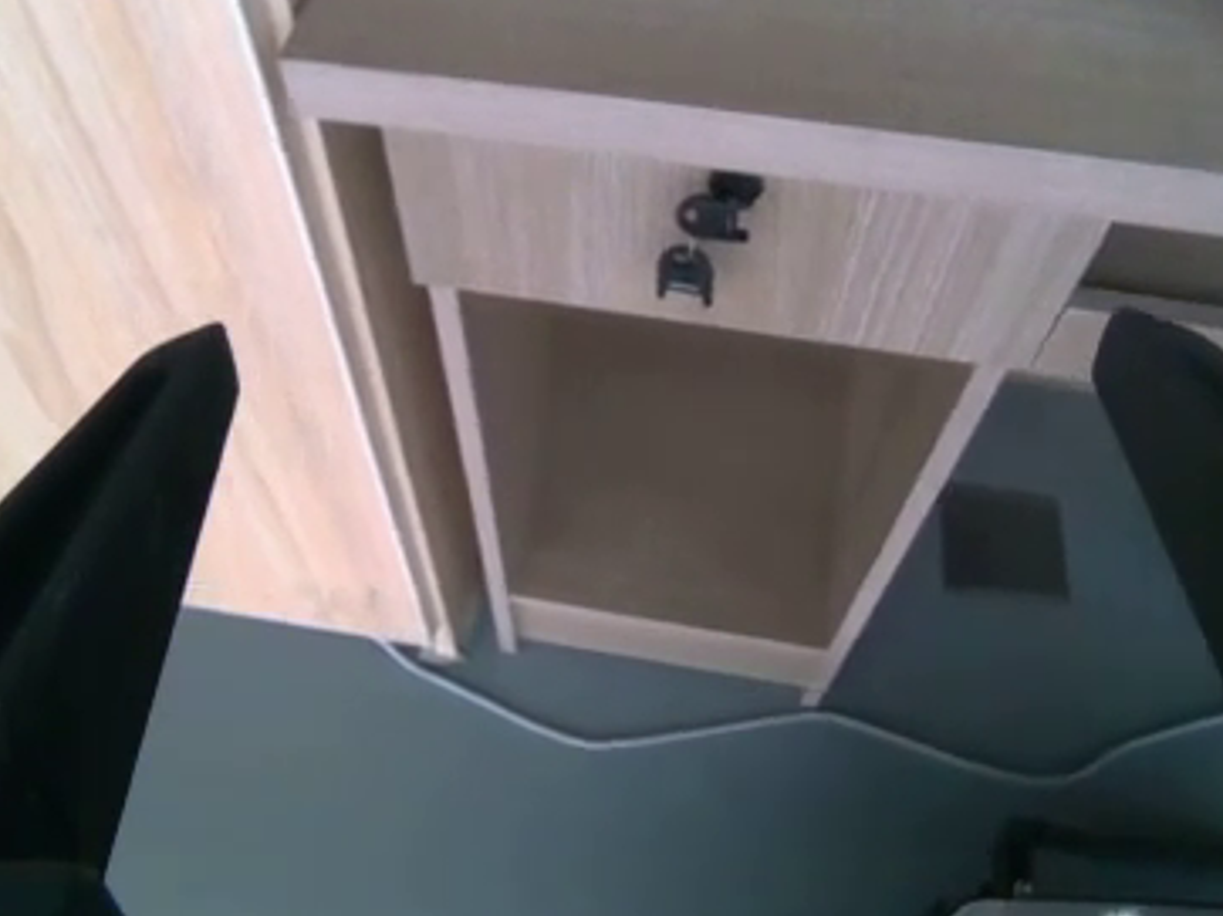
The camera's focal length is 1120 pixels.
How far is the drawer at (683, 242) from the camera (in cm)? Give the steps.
Actual span: about 29.4 cm
Edges: (401, 204), (1070, 296)
Span in the image = sqrt((1070 - 401)^2 + (296 - 204)^2) = 675 px
Distance = focal length * actual span / span in the image = 1120 * 29.4 / 675 = 48.8 cm
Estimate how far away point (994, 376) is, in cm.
55.4
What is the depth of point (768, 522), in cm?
97.0
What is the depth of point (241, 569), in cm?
92.8
